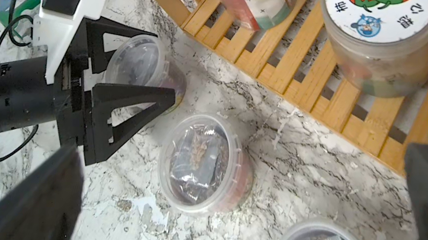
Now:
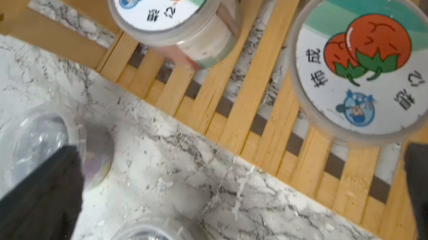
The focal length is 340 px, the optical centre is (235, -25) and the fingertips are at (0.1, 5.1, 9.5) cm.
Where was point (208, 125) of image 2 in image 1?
[260, 71]
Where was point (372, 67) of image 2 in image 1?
[383, 1]
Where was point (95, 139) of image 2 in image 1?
[174, 78]
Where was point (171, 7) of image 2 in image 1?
out of view
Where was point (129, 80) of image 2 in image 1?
[203, 36]
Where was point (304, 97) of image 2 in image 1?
[327, 18]
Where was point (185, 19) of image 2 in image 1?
out of view
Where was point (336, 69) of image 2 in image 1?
[355, 1]
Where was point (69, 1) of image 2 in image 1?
out of view
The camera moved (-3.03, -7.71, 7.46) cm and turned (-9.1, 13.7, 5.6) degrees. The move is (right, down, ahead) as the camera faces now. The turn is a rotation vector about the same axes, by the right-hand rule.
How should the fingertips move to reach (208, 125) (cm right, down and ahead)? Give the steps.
Match in image 1: (260, 71)
Lens distortion: small
Without the rotation = (260, 71) rotated by (9.1, -13.7, -5.6) degrees = (185, 16)
Disparity in y = 16 − 125 = -109 px
Pixels from centre = 16 − (-25) = 41 px
Depth = (focal length × move down − pixels from centre × move ahead) / disparity = (340 × (-7.71) − 41 × 7.46) / (-109) = (-2621.4 − 305.86) / (-109) = -2927.26 / (-109) = 26.9 cm
Right of the camera ≈ -2.1 cm
Down from the camera ≈ 11.1 cm
From the fingertips = (right, down, depth) − fingertips = (-2.1, 11.1, 26.9) − (0.1, 5.1, 9.5) = (-2.2, 6.0, 17.4) cm
Between the fingers? no
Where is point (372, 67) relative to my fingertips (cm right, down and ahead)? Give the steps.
Match in image 1: (383, 1)
Lens distortion: small
Without the rotation = (383, 1) rotated by (9.1, -13.7, -5.6) degrees = (293, -63)
Disparity in y = -63 − 67 = -130 px
Pixels from centre = -63 − (-25) = -38 px
Depth = (focal length × move down − pixels from centre × move ahead) / disparity = (340 × (-7.71) − (-38) × 7.46) / (-130) = (-2621.4 − (-283.48)) / (-130) = -2337.92 / (-130) = 18.0 cm
Right of the camera ≈ 7.3 cm
Down from the camera ≈ 4.6 cm
From the fingertips = (right, down, depth) − fingertips = (7.3, 4.6, 18.0) − (0.1, 5.1, 9.5) = (7.2, -0.5, 8.5) cm
Between the fingers? no
